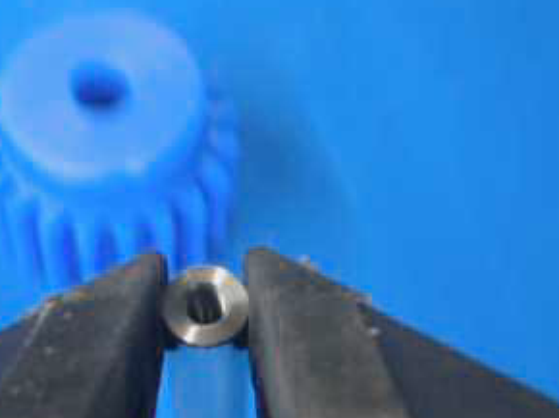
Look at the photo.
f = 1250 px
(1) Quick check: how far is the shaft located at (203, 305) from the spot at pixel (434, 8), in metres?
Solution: 0.23 metres
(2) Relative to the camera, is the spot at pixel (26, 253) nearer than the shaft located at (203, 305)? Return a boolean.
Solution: false
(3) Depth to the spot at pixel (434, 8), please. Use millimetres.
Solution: 372 millimetres
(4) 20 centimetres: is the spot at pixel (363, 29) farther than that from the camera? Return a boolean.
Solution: true
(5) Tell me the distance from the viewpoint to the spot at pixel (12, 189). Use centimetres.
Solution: 29 centimetres
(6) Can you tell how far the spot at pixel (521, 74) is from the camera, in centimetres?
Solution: 36 centimetres
